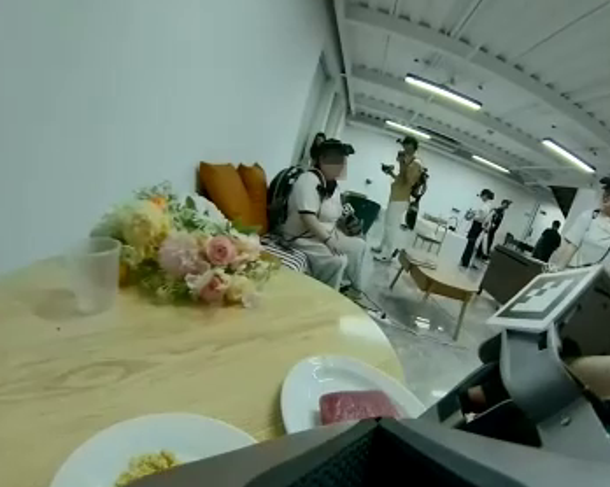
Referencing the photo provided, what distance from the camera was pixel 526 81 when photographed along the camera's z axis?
228.7cm

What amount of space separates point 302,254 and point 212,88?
1.117 metres

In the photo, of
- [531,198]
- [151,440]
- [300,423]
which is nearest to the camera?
[151,440]

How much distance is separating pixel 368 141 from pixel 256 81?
330.1cm

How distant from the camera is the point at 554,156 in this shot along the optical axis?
132.11 inches

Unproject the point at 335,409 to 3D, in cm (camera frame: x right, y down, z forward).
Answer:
(2.0, 13.4, 18.9)

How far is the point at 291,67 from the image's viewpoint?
240.5 centimetres

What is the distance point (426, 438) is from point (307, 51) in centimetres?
332.7

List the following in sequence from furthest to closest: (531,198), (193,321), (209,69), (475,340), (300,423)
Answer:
(531,198)
(475,340)
(209,69)
(193,321)
(300,423)

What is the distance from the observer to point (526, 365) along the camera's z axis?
0.086 m

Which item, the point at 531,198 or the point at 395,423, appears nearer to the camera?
the point at 395,423

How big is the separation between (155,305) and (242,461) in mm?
318

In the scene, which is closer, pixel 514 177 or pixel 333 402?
pixel 333 402

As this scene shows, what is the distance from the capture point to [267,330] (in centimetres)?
32.6

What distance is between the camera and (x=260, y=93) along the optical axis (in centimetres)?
200.7

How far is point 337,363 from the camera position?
0.259m

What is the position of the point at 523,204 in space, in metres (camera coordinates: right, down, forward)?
(3.956, -0.904, 3.903)

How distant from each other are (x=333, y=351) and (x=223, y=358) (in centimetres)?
12.7

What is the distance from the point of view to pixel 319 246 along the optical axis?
180.7cm

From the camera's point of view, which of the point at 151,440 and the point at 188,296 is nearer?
the point at 151,440

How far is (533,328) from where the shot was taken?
3.87 inches

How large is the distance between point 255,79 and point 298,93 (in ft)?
3.830

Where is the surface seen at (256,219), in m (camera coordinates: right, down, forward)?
(-0.338, -0.167, 1.920)
